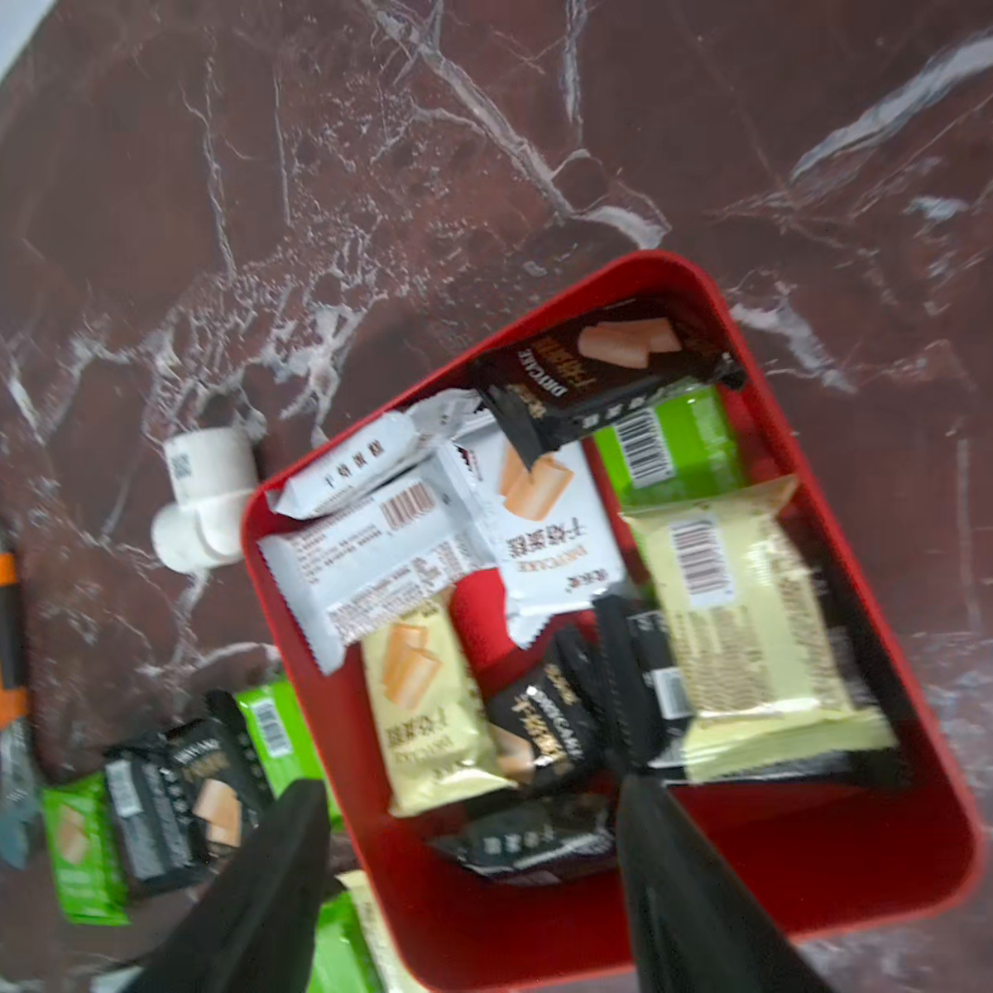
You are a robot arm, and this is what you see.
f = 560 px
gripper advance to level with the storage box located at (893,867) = 3.6 cm.
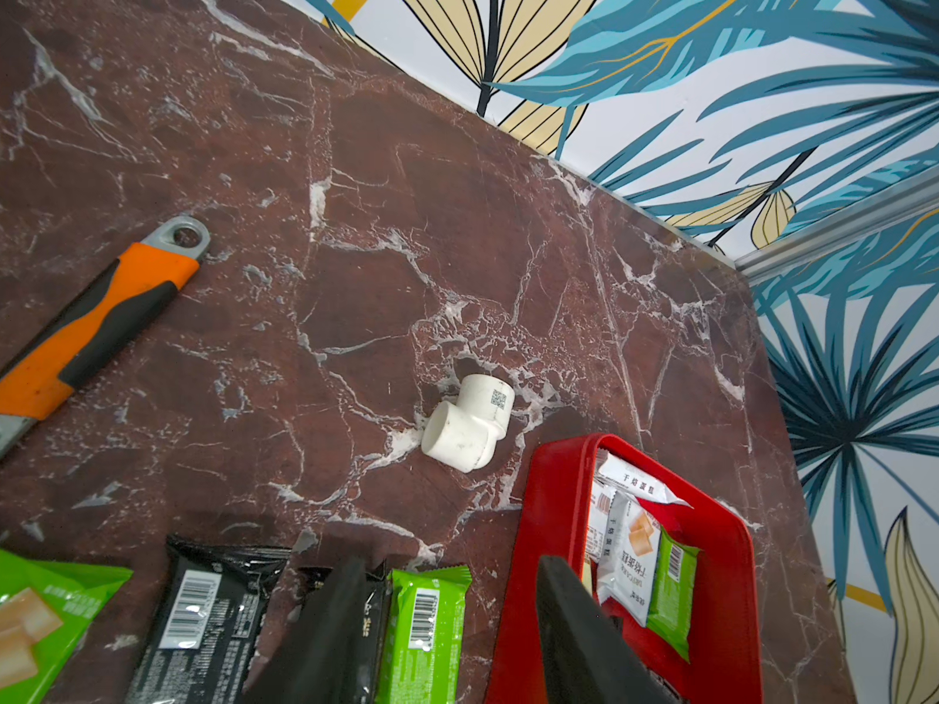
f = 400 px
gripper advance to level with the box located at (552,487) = 13.7 cm.
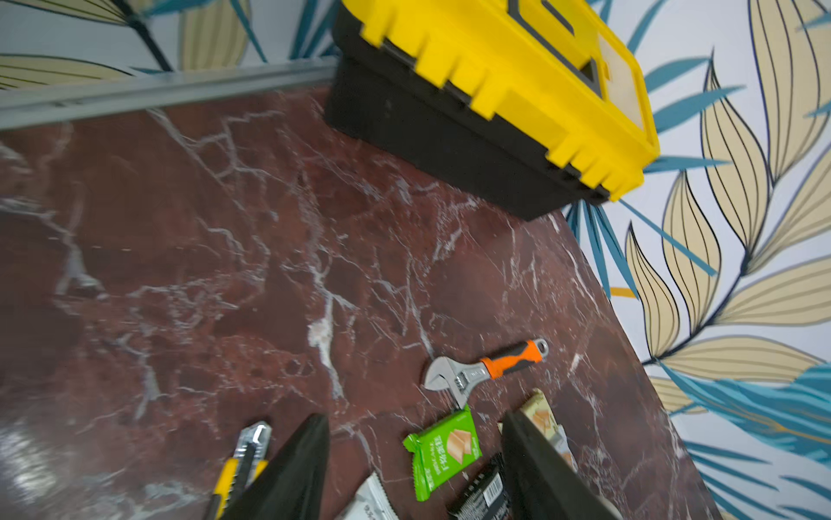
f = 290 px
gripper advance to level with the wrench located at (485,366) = 18.5 cm.
